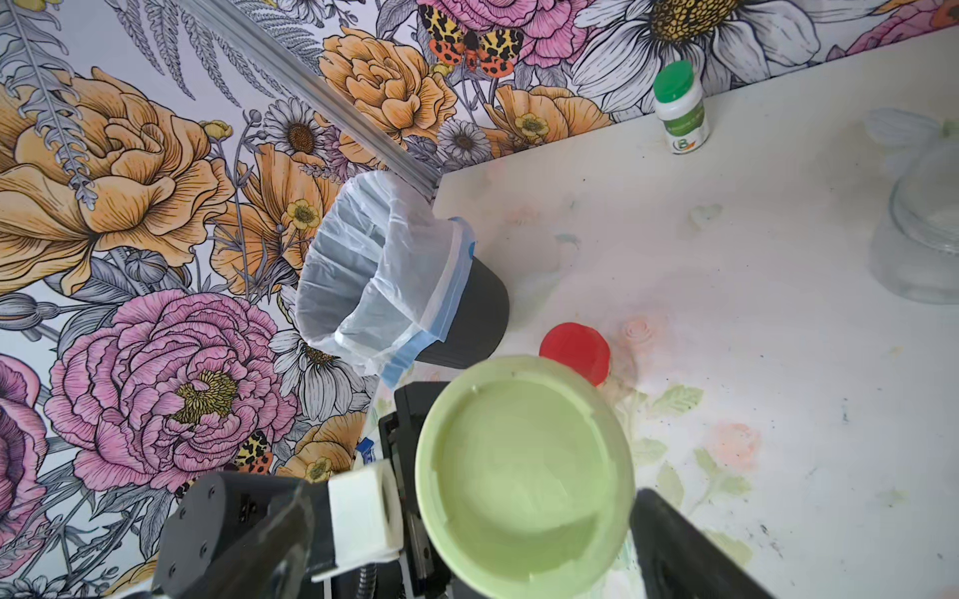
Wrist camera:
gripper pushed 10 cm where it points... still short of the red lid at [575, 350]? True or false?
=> true
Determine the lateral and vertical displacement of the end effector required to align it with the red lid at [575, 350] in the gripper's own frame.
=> 4.2 in to the right and 4.0 in down
